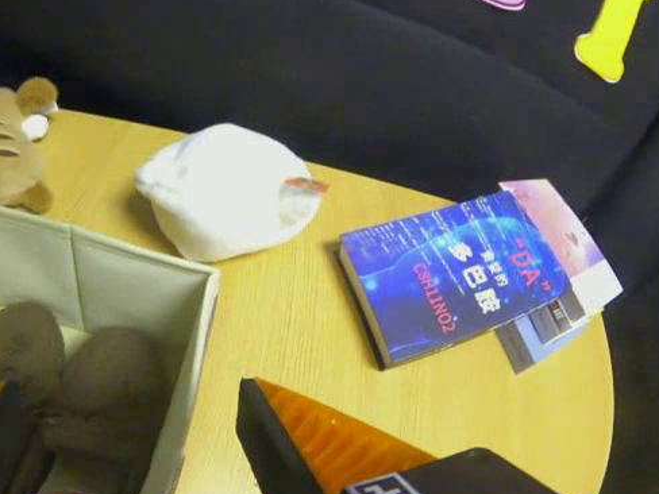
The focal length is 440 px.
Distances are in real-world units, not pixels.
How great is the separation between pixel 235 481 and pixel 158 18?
24.10 inches

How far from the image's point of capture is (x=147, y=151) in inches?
20.61

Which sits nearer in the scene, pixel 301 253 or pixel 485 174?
pixel 301 253

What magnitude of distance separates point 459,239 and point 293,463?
0.448 meters

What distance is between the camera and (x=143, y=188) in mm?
387

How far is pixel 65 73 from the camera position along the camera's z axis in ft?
1.710

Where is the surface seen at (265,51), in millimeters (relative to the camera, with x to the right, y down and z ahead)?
(-67, -301, 548)

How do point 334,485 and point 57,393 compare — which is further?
point 57,393

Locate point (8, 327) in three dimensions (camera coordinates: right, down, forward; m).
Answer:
(-0.232, 0.076, 0.263)

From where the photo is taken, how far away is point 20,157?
0.381m

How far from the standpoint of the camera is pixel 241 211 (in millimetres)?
391

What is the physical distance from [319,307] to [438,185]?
0.432 meters

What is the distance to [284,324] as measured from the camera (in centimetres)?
43.9

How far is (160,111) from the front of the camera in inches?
23.72

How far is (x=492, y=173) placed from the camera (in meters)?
0.786

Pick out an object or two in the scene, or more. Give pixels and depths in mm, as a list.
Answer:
- open box (142, 281): 252 mm

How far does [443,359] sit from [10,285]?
1.458 ft
